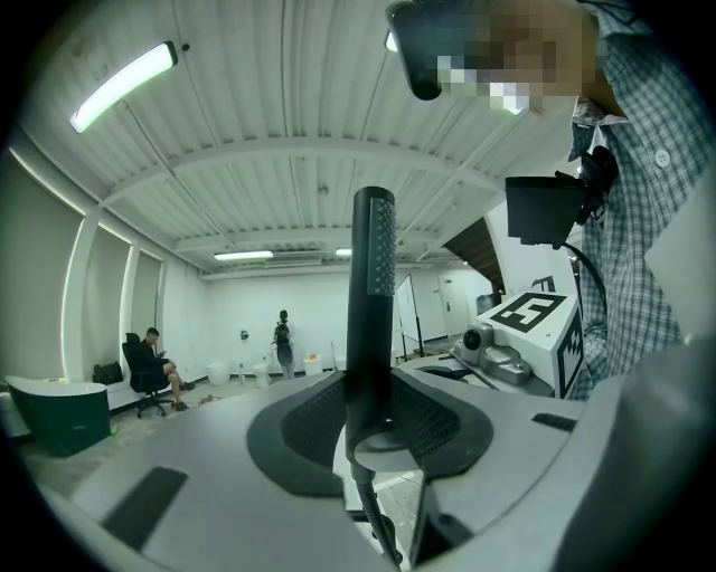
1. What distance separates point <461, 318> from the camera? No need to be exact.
5.20 metres
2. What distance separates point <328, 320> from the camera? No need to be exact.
4.33 metres
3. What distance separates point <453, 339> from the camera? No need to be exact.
4.76 metres
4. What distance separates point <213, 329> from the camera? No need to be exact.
3.56 metres
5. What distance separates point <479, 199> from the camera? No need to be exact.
2.31 metres
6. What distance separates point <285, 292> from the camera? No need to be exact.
4.22 metres
